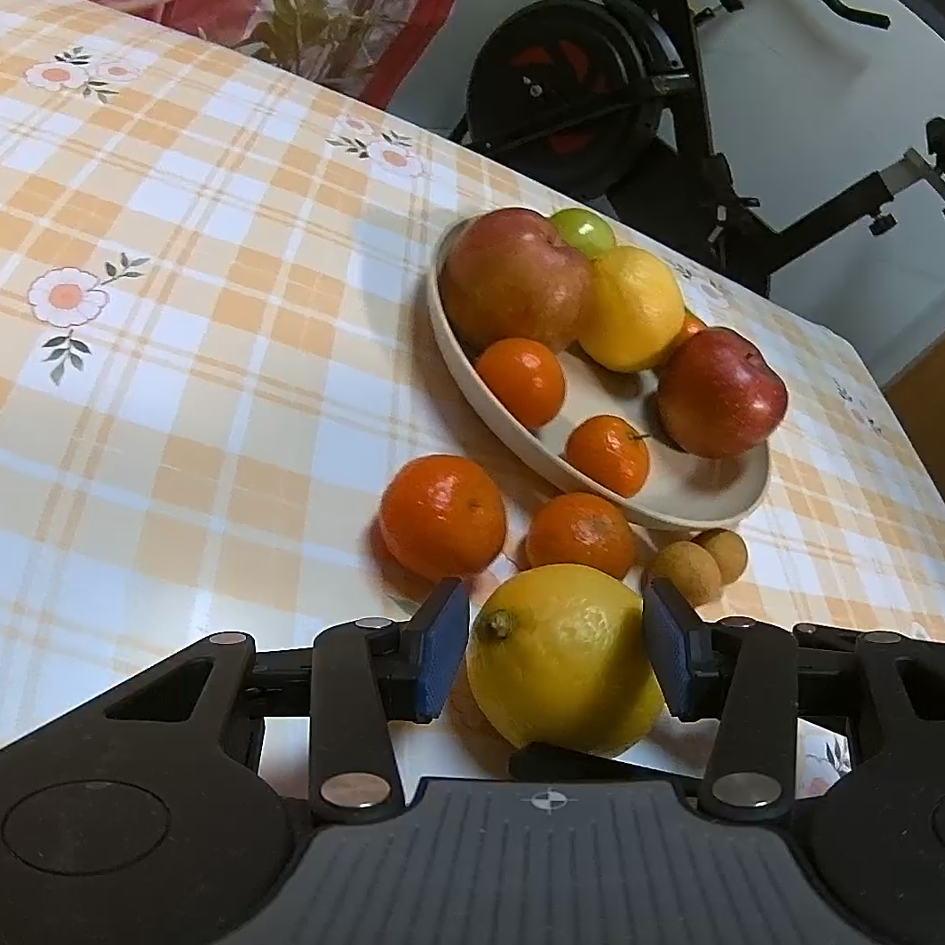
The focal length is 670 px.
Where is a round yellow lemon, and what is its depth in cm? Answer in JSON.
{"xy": [556, 660], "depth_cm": 14.4}
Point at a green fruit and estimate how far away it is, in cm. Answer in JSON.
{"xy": [586, 223], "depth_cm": 33.1}
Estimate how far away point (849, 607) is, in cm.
33.8
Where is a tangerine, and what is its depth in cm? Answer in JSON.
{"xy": [442, 512], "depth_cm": 18.6}
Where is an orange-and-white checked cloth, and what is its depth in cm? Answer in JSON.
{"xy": [146, 363], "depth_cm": 19.1}
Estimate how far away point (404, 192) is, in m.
0.348
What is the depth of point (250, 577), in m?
0.172
